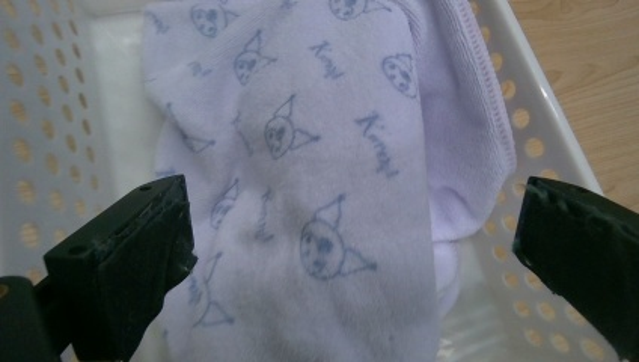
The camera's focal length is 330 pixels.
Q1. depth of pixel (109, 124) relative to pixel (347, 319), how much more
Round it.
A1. ~7 centimetres

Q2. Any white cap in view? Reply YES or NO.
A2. NO

